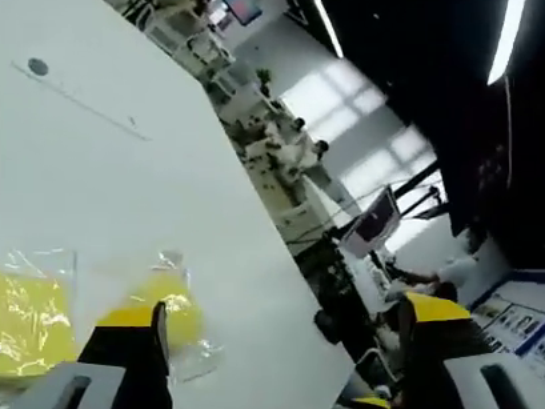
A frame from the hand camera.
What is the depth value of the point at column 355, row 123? 197.2 in
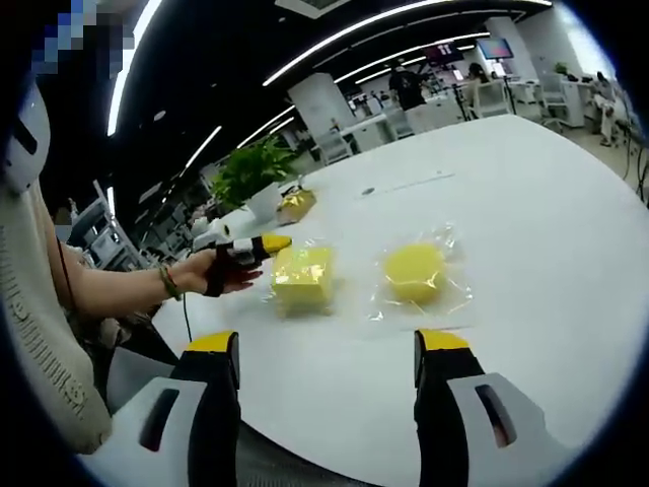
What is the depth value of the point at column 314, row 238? 20.7 in
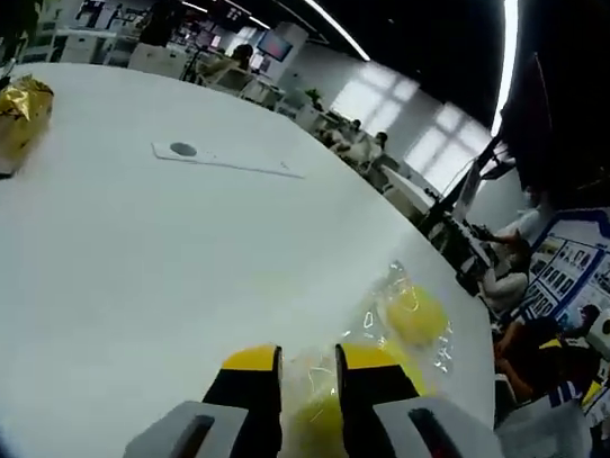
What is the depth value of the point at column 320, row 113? 160.9 in
